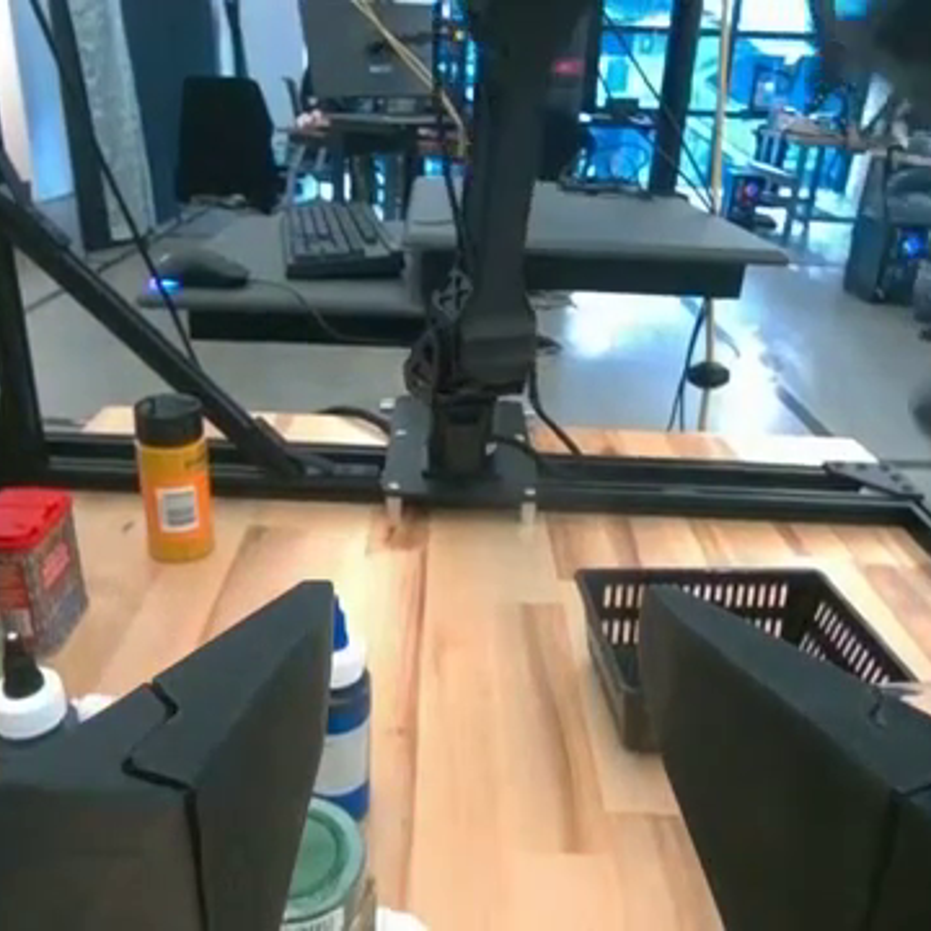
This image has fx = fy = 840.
For the TCP to aim directly at the green-lidded jar at (x=332, y=867), the required in-plane correction is 1.5 in left and 5.6 in down.
The white cap at (x=27, y=715) lies to the gripper's left.
Ignoring sideways offset, the green-lidded jar at (x=332, y=867) is ahead of the fingertips along the gripper's axis by 3.7 in.
